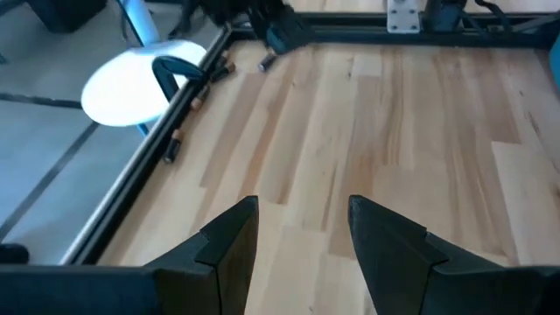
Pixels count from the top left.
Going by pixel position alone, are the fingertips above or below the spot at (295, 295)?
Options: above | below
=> above
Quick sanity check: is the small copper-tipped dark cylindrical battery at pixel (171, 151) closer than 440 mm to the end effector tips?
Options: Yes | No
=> Yes
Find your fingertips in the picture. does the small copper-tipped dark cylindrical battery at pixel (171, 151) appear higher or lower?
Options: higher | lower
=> higher
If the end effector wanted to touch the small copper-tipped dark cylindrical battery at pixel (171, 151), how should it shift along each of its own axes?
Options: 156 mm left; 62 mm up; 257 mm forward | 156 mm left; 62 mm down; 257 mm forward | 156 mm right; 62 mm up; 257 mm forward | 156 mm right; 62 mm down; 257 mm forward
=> 156 mm left; 62 mm down; 257 mm forward
